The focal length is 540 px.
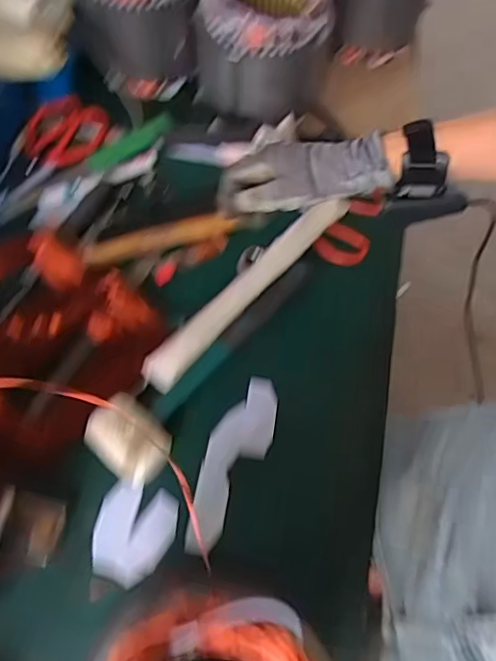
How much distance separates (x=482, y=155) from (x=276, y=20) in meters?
0.28

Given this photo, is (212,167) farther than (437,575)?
Yes

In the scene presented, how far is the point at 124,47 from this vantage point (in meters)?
0.65

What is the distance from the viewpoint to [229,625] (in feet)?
1.04

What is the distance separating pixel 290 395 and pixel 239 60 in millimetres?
429

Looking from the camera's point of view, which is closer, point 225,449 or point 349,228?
point 225,449

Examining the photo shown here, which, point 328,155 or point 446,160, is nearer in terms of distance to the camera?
point 446,160

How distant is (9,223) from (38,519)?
1.094ft

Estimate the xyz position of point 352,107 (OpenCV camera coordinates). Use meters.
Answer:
(0.165, -0.355, 0.836)

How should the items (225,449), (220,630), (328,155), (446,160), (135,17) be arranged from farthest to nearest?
(135,17)
(225,449)
(328,155)
(446,160)
(220,630)

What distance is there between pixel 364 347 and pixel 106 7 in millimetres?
518

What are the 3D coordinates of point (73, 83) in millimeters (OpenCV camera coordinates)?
(-209, -297, 635)

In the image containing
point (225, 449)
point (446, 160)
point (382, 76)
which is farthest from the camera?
point (382, 76)

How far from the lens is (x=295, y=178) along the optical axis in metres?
0.44

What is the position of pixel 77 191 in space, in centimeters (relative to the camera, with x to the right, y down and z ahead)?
(-20.4, -16.7, 64.3)

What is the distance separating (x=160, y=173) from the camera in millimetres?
665

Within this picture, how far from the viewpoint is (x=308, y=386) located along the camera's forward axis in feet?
2.45

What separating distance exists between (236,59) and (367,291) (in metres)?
0.32

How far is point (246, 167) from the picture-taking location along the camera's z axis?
47.2 centimetres

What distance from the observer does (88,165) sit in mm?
624

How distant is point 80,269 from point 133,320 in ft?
0.27

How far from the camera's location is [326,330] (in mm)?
716

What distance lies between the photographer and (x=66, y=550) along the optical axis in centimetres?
48.0
